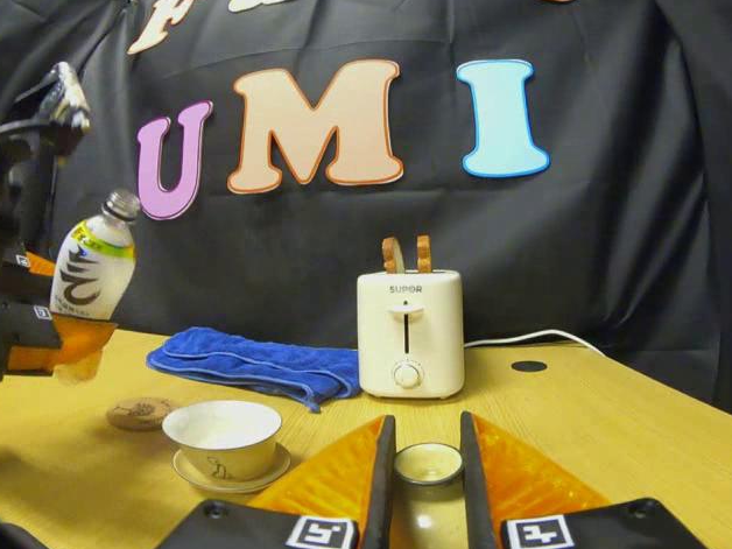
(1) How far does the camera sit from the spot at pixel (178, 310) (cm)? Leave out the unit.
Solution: 90.3
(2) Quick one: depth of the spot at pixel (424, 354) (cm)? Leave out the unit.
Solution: 43.2
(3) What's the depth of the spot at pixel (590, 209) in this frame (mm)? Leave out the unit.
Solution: 612
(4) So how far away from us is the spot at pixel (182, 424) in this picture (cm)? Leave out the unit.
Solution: 25.4
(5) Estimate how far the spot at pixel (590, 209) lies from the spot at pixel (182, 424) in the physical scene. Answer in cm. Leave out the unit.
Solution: 73.5
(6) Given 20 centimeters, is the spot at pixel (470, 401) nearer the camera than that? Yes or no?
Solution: No
